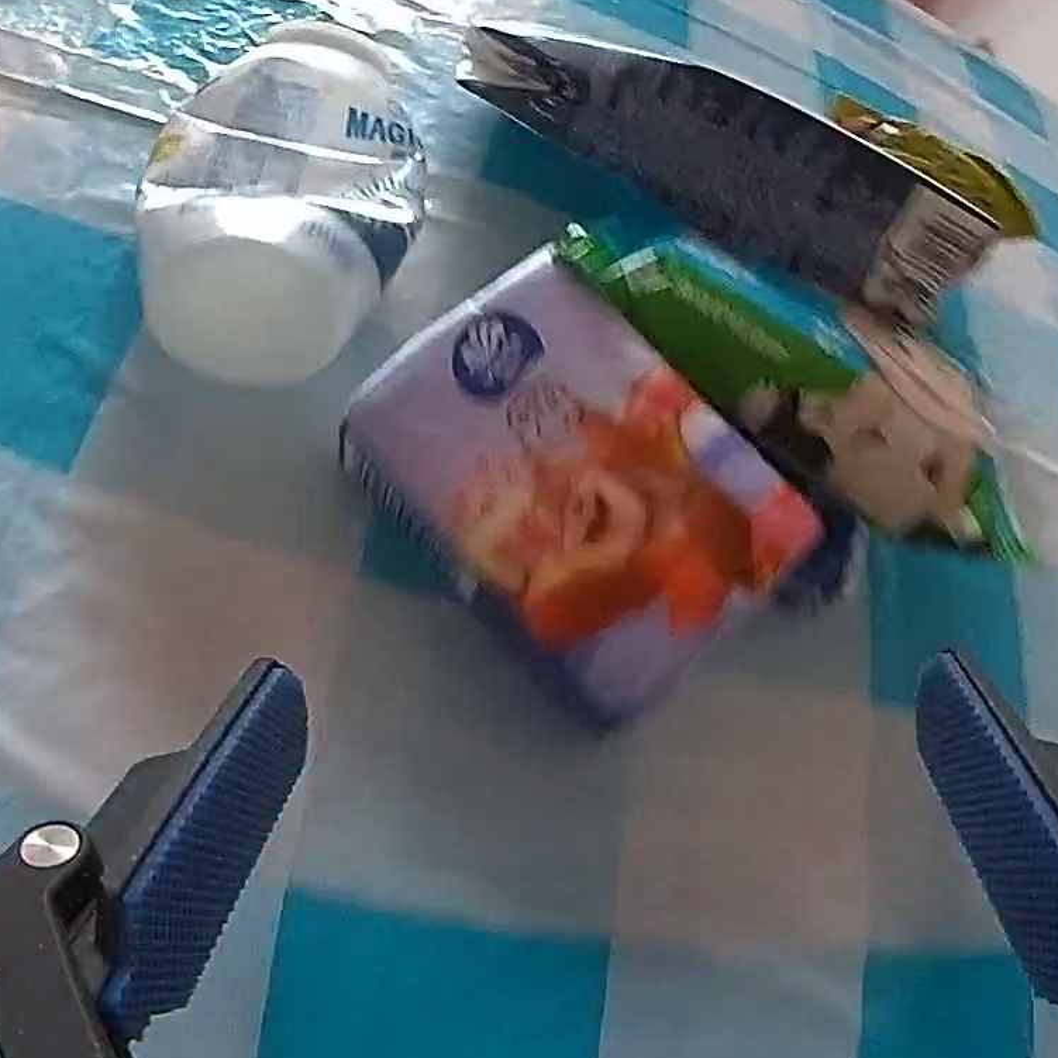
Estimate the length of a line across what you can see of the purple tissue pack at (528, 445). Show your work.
Physical size ≈ 7.2 cm
Opposite edges: (417, 334), (719, 636)
Size in the image = √((719 - 417)² + (636 - 334)²) = 427 px
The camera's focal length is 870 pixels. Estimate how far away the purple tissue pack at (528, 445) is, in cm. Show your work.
Depth = focal length · physical size / size in the image = 870 · 7.2 / 427 = 14.7 cm
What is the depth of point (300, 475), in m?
0.153
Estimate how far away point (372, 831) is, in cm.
12.6
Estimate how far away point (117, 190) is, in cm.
16.5
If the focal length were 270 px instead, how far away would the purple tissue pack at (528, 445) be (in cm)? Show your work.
Depth = focal length · physical size / size in the image = 270 · 7.2 / 427 = 4.6 cm
